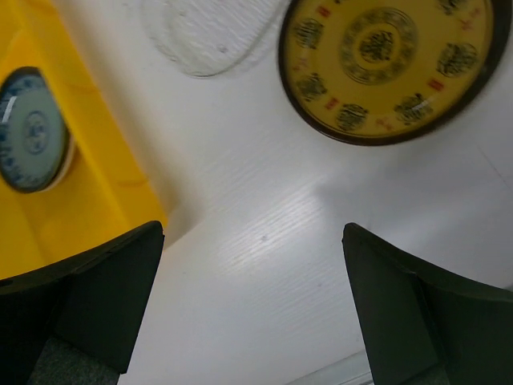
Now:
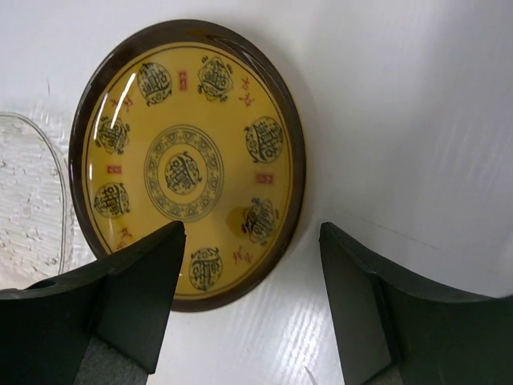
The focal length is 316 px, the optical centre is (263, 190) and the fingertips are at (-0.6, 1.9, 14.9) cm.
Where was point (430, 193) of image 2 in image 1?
out of view
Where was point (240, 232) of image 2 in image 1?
[391, 109]
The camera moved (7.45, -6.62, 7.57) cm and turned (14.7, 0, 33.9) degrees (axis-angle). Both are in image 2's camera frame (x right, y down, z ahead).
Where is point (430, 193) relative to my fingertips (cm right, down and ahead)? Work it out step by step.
In image 1: out of view, so can't triangulate
Depth by eye ≈ 13.3 cm
Right of the camera = (x - centre x) × depth / focal length = (430 - 263) × 13.3 / 316 = 7.0 cm
Down from the camera = (y - centre y) × depth / focal length = (193 - 190) × 13.3 / 316 = 0.1 cm
Offset = (right, down, depth) - fingertips = (7.0, 0.1, 13.3) - (-0.6, 1.9, 14.9) = (7.6, -1.8, -1.6) cm
Between the fingers? no
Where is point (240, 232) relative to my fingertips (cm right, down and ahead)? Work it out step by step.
In image 1: (391, 109)
Lens distortion: small
With the camera's turn undone = (391, 109) rotated by (-14.7, 0, -33.9) degrees = (343, 134)
Shift in x = 343 - 240 = 103 px
Pixels from centre = 343 - 263 = 80 px
Depth = (focal length × move right - pixels from centre × move ahead) / shift = (316 × 7.45 - 80 × 7.57) / 103 = (2354.2 - 605.6) / 103 = 1748.6 / 103 = 17.0 cm
Right of the camera = (x - centre x) × depth / focal length = (240 - 263) × 17.0 / 316 = -1.2 cm
Down from the camera = (y - centre y) × depth / focal length = (232 - 190) × 17.0 / 316 = 2.3 cm
Offset = (right, down, depth) - fingertips = (-1.2, 2.3, 17.0) - (-0.6, 1.9, 14.9) = (-0.6, 0.4, 2.1) cm
Between the fingers? maybe
